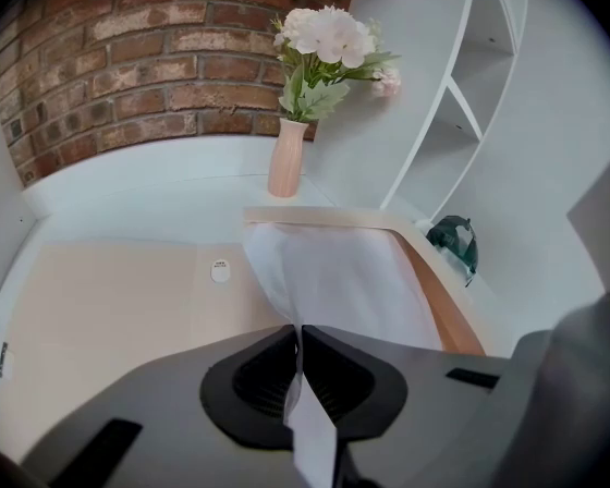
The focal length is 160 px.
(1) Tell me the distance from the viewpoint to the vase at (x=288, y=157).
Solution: Estimated at 24.9 centimetres.
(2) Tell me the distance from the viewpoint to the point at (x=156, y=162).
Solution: Estimated at 22.0 centimetres.
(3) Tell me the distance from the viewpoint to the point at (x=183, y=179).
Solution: Estimated at 26.7 centimetres.
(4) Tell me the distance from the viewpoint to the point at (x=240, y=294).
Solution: Estimated at 15.6 centimetres.
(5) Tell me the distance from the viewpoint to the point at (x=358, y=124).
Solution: Estimated at 22.4 centimetres.
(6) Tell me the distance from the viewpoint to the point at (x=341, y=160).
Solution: Estimated at 27.8 centimetres.
